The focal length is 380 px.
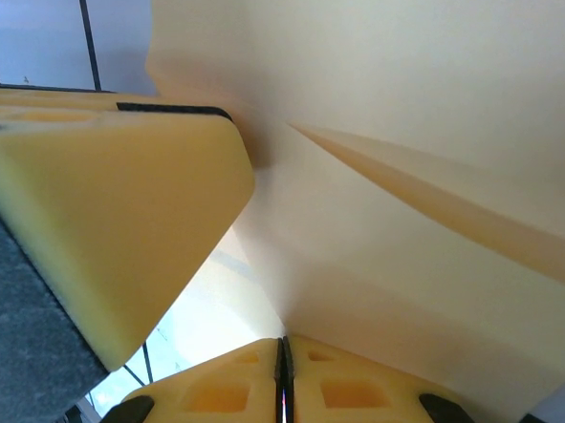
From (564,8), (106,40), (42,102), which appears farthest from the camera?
(106,40)

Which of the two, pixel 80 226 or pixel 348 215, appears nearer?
pixel 80 226

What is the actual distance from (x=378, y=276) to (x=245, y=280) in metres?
0.039

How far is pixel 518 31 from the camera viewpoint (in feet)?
0.146

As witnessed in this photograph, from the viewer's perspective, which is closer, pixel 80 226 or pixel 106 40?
pixel 80 226

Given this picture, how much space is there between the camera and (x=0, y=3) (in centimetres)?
14.3

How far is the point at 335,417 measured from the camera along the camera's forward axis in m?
0.057

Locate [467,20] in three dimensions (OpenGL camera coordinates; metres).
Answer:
(0.023, 0.024, -0.047)

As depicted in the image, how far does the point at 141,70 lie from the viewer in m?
0.096

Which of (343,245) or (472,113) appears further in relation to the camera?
(343,245)

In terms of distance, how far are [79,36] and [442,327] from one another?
123 mm

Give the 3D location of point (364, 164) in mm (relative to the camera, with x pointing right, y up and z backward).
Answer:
(14, 8, -63)

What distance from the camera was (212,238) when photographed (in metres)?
0.062

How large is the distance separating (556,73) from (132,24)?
0.090 meters

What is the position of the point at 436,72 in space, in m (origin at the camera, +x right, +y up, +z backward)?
(0.021, 0.019, -0.052)

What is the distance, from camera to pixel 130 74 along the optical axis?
101 millimetres

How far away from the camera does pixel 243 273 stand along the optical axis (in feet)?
0.315

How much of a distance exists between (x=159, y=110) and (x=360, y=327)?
57mm

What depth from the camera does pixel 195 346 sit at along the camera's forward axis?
12.8 cm

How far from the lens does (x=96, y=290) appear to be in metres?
0.048

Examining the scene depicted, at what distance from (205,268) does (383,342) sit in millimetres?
55

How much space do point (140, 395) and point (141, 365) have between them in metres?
0.124

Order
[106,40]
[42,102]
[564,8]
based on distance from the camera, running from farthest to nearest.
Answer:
[106,40] > [42,102] > [564,8]
